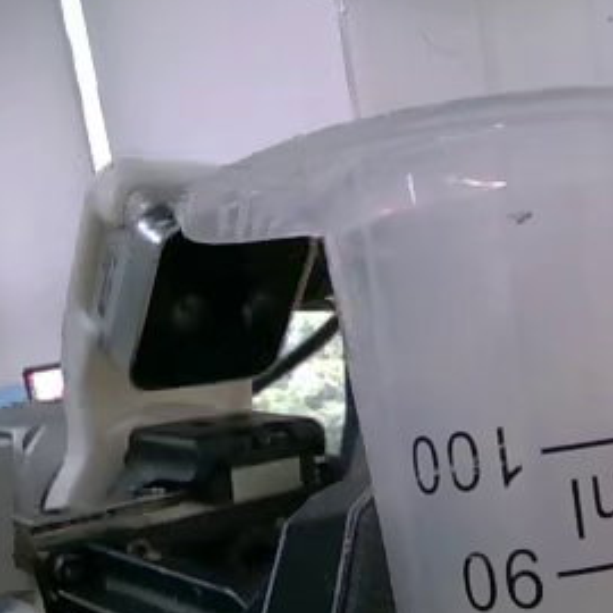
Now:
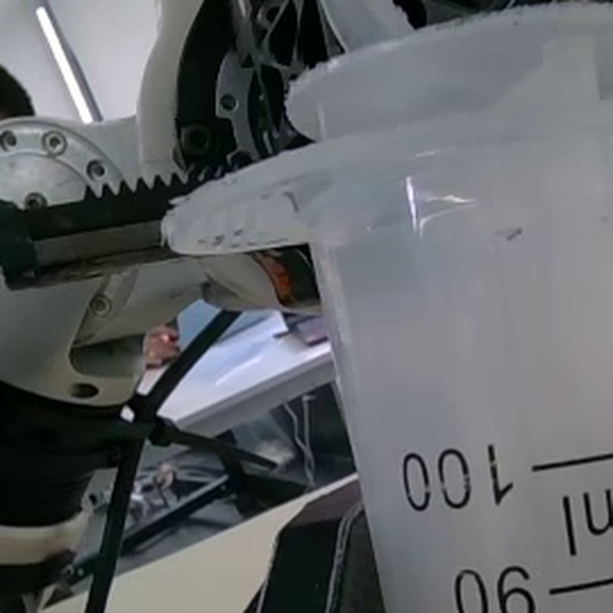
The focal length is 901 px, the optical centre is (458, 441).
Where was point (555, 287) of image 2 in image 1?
moved
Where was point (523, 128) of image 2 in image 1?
moved
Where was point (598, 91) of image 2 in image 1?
moved
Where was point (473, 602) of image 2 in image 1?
moved
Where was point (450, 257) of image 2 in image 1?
moved
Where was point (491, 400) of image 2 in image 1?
moved
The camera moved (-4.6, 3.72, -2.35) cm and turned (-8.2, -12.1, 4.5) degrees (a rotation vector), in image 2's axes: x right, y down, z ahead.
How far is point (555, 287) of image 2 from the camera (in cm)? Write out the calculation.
Same point in image 1: it moved, so can't triangulate
Depth by eye ≈ 7.1 cm
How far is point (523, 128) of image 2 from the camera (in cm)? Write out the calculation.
Same point in image 1: it moved, so can't triangulate
Depth by eye ≈ 7.0 cm
